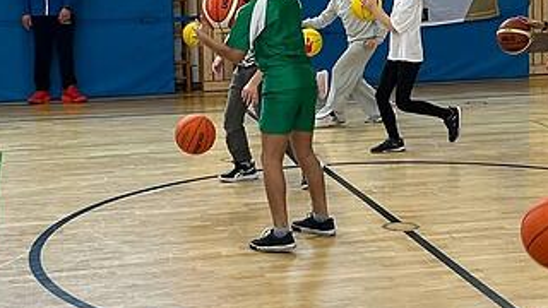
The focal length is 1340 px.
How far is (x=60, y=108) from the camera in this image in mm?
16514

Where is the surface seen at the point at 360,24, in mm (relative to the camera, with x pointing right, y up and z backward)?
(844, 1265, -13112)

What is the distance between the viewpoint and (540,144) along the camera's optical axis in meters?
12.1

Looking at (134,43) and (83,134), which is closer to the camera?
(83,134)

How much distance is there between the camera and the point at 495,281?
7.17 meters

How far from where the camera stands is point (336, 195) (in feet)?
32.2

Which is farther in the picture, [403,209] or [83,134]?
[83,134]

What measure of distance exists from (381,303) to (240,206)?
294cm

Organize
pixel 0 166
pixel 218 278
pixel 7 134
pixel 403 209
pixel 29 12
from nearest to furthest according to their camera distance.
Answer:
1. pixel 218 278
2. pixel 403 209
3. pixel 0 166
4. pixel 7 134
5. pixel 29 12

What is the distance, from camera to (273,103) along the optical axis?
7.96 metres

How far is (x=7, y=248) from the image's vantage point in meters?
8.44

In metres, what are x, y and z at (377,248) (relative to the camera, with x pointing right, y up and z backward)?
(0.62, -0.57, -8.08)

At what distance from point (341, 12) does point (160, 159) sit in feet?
8.10

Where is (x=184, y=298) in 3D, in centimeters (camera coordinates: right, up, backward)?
(-46, -75, -707)

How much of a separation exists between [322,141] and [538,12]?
23.2 feet

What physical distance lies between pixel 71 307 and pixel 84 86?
10725 millimetres

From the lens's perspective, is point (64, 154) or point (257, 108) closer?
point (257, 108)

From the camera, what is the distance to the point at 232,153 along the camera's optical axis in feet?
34.6

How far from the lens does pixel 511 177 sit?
1042 cm

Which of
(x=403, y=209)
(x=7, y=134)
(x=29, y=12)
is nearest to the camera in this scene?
(x=403, y=209)

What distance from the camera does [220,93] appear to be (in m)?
17.7

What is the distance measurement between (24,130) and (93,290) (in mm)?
7260

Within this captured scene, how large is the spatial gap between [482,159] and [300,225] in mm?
3232
